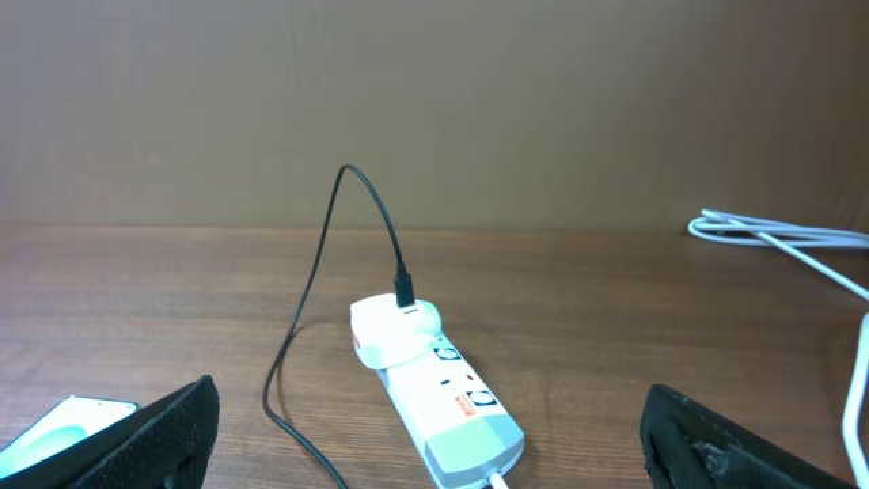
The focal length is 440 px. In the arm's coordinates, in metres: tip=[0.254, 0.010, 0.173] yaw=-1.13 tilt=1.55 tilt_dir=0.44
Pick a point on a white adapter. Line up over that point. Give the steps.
White adapter: at (394, 333)
Where the gripper would land: below the image
Gap right in the image: about -0.031 m
Gap up in the image: about 0.201 m
Image right, in the arm's axes = (cos(yaw), sin(yaw)) = (cos(-1.13), sin(-1.13)) = (0.427, -0.904)
Image up, in the arm's axes = (-sin(yaw), cos(yaw)) = (0.904, 0.427)
Move = gap right * image right + gap up * image up = -0.031 * (0.427, -0.904) + 0.201 * (0.904, 0.427) = (0.168, 0.114) m
Target = tip + move = (0.254, 0.010) + (0.168, 0.114) = (0.422, 0.124) m
Length of the move = sqrt(0.168^2 + 0.114^2) = 0.203 m
Lined up before the move (within 0.02 m)? 0.203 >= 0.02, so no
